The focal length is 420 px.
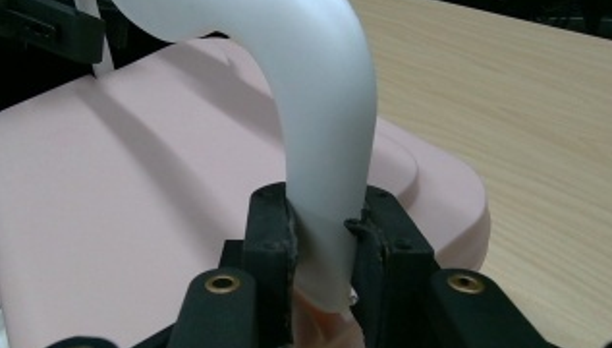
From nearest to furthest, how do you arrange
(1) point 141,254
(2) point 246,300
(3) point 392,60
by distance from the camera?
(2) point 246,300
(1) point 141,254
(3) point 392,60

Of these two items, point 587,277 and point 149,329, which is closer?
point 149,329

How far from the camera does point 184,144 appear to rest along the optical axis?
0.186 m

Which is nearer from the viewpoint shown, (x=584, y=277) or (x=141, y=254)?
(x=141, y=254)

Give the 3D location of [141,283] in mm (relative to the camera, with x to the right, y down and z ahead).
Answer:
(-44, 29, 109)

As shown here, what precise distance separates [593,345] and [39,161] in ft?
0.998

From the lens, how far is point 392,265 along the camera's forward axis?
74 mm

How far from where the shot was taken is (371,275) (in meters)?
0.081

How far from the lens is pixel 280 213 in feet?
0.284

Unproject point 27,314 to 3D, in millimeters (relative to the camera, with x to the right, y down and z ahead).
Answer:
(-72, 36, 102)

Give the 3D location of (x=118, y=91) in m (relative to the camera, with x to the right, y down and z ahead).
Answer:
(-0.103, -0.045, 0.226)

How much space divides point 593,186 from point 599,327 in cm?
11.9

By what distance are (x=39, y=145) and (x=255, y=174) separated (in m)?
0.105

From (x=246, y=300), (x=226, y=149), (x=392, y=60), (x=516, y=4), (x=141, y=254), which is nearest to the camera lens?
(x=246, y=300)

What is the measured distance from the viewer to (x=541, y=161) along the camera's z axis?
1.153 feet

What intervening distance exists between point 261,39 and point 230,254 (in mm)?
43

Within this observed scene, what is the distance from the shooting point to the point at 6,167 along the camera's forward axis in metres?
0.172

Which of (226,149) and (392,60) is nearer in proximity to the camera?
(226,149)

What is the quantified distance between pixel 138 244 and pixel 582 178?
13.12 inches

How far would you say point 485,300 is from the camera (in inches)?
2.62

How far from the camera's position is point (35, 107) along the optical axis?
0.216 m

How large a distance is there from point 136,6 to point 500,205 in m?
0.283

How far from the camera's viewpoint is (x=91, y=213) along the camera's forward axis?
0.152 meters
